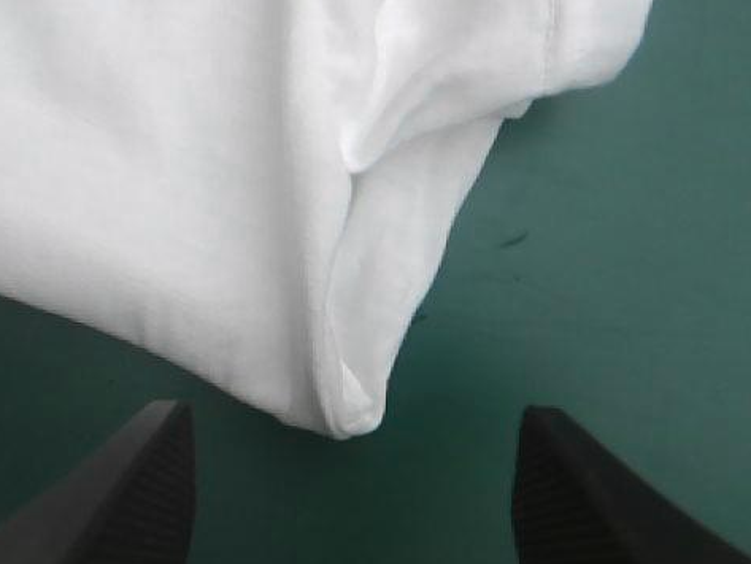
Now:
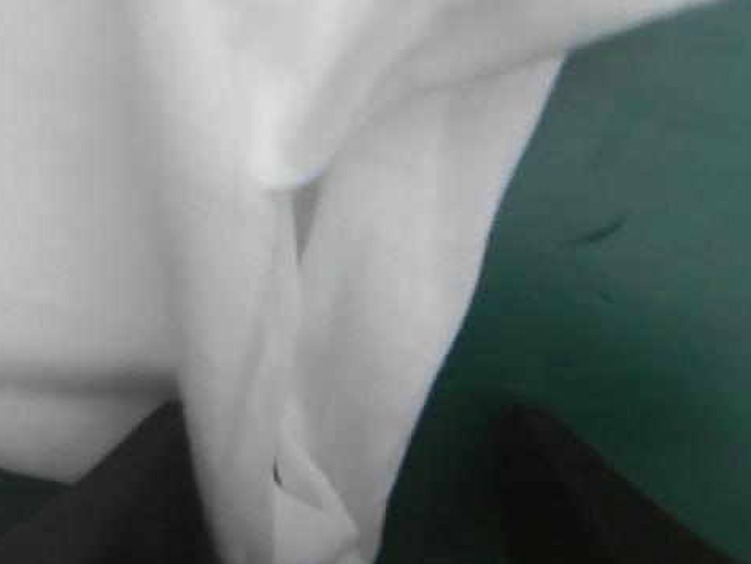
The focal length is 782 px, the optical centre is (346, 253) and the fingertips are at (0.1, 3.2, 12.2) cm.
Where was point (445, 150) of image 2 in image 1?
[429, 175]
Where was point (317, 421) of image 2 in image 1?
[347, 330]
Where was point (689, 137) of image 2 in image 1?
[565, 189]
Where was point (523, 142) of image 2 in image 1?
[471, 181]
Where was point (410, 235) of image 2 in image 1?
[407, 225]
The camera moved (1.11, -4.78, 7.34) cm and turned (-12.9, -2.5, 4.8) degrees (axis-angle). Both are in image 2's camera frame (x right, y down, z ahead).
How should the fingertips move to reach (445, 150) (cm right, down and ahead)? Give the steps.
Same point in image 1: (429, 175)
Lens distortion: small
With the camera's turn undone = (429, 175) rotated by (12.9, 2.5, -4.8) degrees = (454, -20)
Parallax in y = -20 - 150 = -170 px
Pixels from centre = -20 - 253 = -273 px
Depth = (focal length · move down - pixels from centre · move ahead) / parallax = (782 · (-4.78) - (-273) · 7.34) / (-170) = (-3737.96 - (-2003.82)) / (-170) = -1734.14 / (-170) = 10.2 cm
Right of the camera = (x - centre x) · depth / focal length = (445 - 346) · 10.2 / 782 = 1.3 cm
Down from the camera = (y - centre y) · depth / focal length = (150 - 253) · 10.2 / 782 = -1.3 cm
Offset = (right, down, depth) - fingertips = (1.3, -1.3, 10.2) - (0.1, 3.2, 12.2) = (1.2, -4.5, -2.0) cm
Between the fingers? no
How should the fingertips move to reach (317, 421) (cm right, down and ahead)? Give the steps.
Same point in image 1: (347, 330)
Lens distortion: small
With the camera's turn undone = (347, 330) rotated by (12.9, 2.5, -4.8) degrees = (380, 152)
Parallax in y = 152 - 421 = -269 px
Pixels from centre = 152 - 253 = -101 px
Depth = (focal length · move down - pixels from centre · move ahead) / parallax = (782 · (-4.78) - (-101) · 7.34) / (-269) = (-3737.96 - (-741.34)) / (-269) = -2996.62 / (-269) = 11.1 cm
Right of the camera = (x - centre x) · depth / focal length = (317 - 346) · 11.1 / 782 = -0.4 cm
Down from the camera = (y - centre y) · depth / focal length = (421 - 253) · 11.1 / 782 = 2.4 cm
Offset = (right, down, depth) - fingertips = (-0.4, 2.4, 11.1) - (0.1, 3.2, 12.2) = (-0.5, -0.8, -1.1) cm
Between the fingers? maybe
